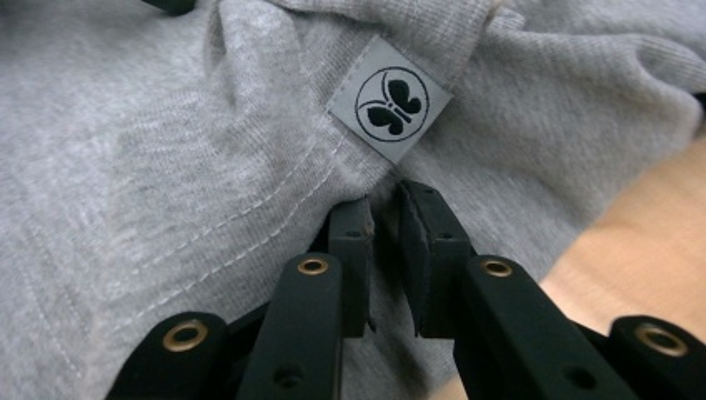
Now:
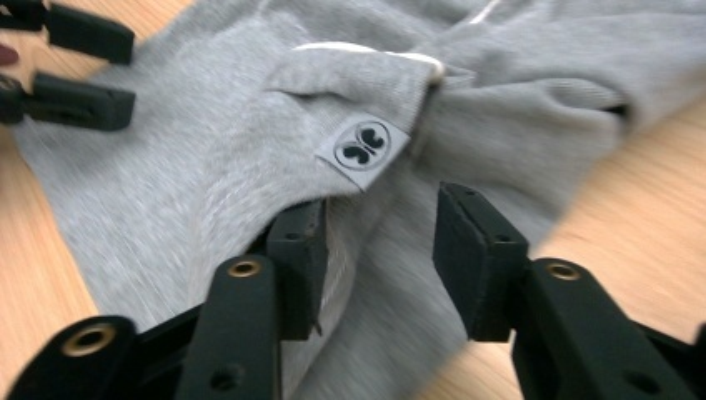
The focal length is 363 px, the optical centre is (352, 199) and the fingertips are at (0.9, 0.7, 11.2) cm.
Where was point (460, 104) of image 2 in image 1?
[506, 51]
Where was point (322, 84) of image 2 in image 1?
[326, 2]
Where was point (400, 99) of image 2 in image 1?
[443, 44]
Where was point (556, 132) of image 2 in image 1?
[627, 115]
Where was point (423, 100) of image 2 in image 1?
[474, 49]
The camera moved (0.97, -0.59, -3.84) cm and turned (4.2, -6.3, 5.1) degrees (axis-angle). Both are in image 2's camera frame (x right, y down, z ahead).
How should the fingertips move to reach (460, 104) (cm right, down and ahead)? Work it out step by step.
Match in image 1: (506, 51)
Lens distortion: small
Without the rotation = (506, 51) rotated by (-4.2, 6.3, -5.1) degrees = (537, 59)
Parallax in x = 537 - 460 = 77 px
Pixels from centre = 537 - 352 = 185 px
Depth = (focal length * move right - pixels from centre * move ahead) / parallax = (363 * 0.97 - 185 * (-3.84)) / 77 = (352.11 - (-710.4)) / 77 = 1062.51 / 77 = 13.8 cm
Right of the camera = (x - centre x) * depth / focal length = (460 - 352) * 13.8 / 363 = 4.1 cm
Down from the camera = (y - centre y) * depth / focal length = (104 - 199) * 13.8 / 363 = -3.6 cm
Offset = (right, down, depth) - fingertips = (4.1, -3.6, 13.8) - (0.9, 0.7, 11.2) = (3.2, -4.3, 2.6) cm
Between the fingers? no
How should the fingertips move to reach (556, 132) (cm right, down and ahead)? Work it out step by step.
Match in image 1: (627, 115)
Lens distortion: small
Without the rotation = (627, 115) rotated by (-4.2, 6.3, -5.1) degrees = (682, 108)
Parallax in x = 682 - 556 = 126 px
Pixels from centre = 682 - 352 = 330 px
Depth = (focal length * move right - pixels from centre * move ahead) / parallax = (363 * 0.97 - 330 * (-3.84)) / 126 = (352.11 - (-1267.2)) / 126 = 1619.31 / 126 = 12.9 cm
Right of the camera = (x - centre x) * depth / focal length = (556 - 352) * 12.9 / 363 = 7.2 cm
Down from the camera = (y - centre y) * depth / focal length = (132 - 199) * 12.9 / 363 = -2.4 cm
Offset = (right, down, depth) - fingertips = (7.2, -2.4, 12.9) - (0.9, 0.7, 11.2) = (6.3, -3.1, 1.7) cm
Between the fingers? no
